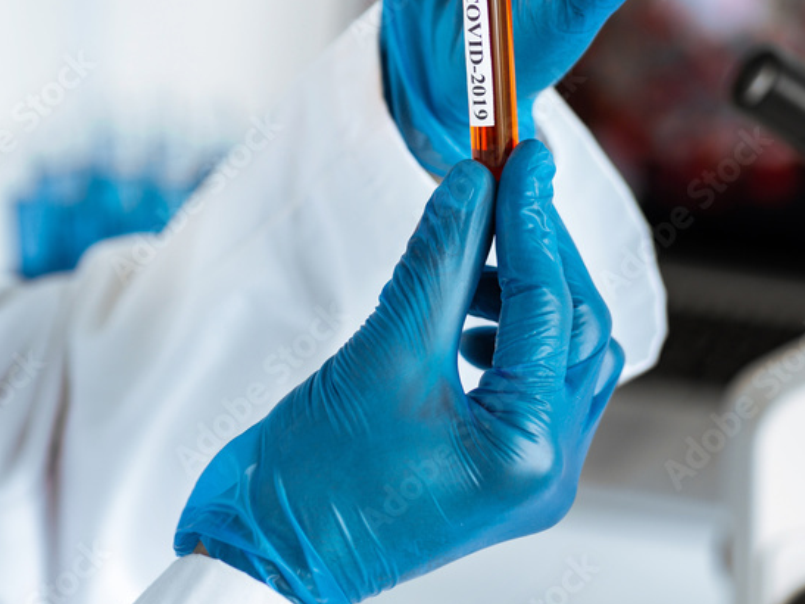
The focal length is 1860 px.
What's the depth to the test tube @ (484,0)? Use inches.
Estimated at 20.3 in.

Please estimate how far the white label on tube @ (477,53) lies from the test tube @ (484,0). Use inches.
Around 0.6 in.

